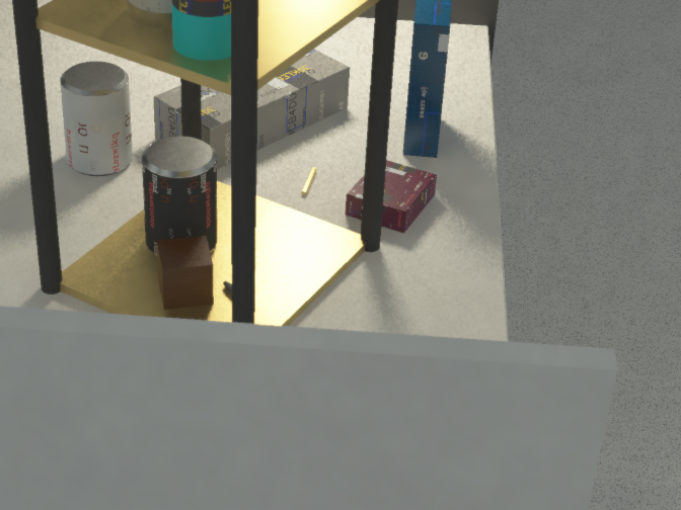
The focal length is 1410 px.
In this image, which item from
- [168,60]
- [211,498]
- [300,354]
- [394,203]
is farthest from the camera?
[394,203]

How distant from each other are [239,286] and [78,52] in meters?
0.678

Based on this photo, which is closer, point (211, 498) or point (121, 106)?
point (211, 498)

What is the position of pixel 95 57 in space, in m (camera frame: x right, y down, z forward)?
(-0.313, -0.253, 1.800)

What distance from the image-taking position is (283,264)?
4.727ft

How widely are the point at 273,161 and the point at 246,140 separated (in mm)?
460

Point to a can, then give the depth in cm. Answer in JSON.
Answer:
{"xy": [179, 190], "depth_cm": 138.0}

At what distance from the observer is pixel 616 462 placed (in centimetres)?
246.3

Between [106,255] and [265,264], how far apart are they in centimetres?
16.2

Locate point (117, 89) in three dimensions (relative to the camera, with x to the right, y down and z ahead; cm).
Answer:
(-24.2, -17.9, 152.2)

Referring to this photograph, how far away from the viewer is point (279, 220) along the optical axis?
1.505 metres

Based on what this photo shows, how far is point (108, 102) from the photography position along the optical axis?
59.93 inches

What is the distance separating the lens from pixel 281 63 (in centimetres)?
118.2

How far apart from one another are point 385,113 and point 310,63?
0.331 metres

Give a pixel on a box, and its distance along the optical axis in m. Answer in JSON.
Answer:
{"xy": [398, 195], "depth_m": 1.521}

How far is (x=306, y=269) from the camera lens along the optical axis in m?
1.436

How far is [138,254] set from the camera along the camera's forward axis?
144.4 cm

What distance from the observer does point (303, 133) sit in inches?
65.84

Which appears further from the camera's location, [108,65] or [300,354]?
[108,65]
